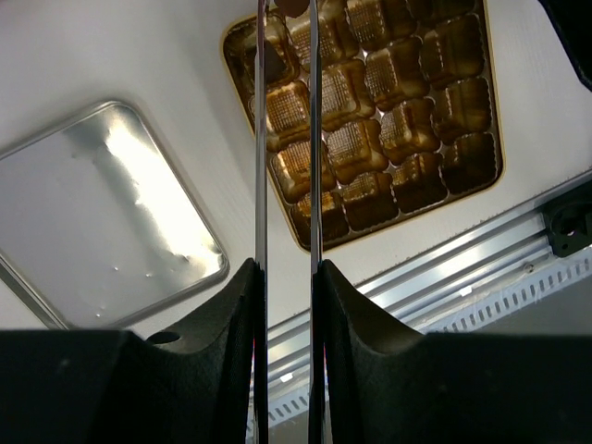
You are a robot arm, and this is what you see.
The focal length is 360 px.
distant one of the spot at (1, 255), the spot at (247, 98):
spot at (1, 255)
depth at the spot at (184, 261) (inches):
13.6
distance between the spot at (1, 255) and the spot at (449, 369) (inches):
15.8
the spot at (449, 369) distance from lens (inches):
1.3
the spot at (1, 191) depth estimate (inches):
11.8
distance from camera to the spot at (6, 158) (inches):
11.5
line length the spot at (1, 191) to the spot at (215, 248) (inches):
7.2
